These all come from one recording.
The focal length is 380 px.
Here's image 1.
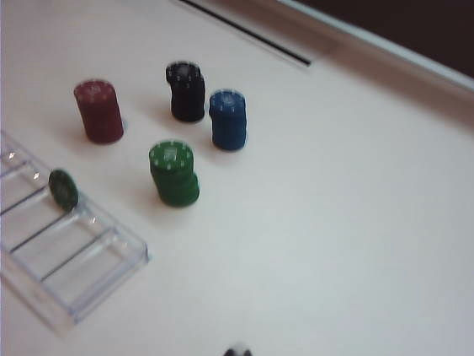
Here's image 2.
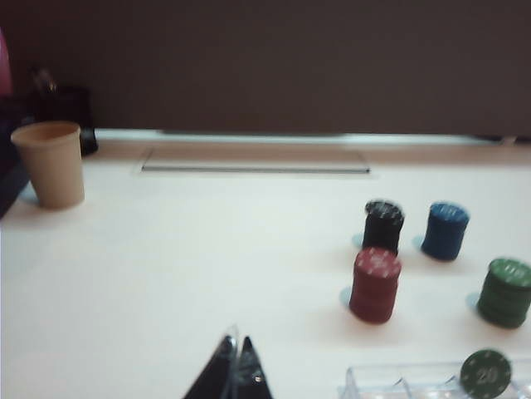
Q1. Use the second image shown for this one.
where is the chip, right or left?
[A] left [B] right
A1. B

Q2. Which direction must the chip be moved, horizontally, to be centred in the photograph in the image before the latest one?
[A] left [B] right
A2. B

